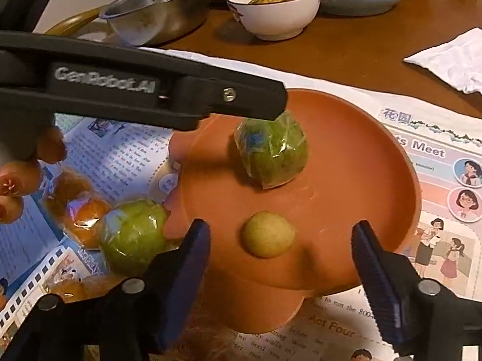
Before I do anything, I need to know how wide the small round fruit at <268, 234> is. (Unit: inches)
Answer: 1.1 in
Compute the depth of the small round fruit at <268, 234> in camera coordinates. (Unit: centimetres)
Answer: 15.0 cm
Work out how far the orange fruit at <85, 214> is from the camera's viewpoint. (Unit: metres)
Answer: 0.159 m
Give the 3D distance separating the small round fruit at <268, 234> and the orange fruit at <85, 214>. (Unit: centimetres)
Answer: 11.5 cm
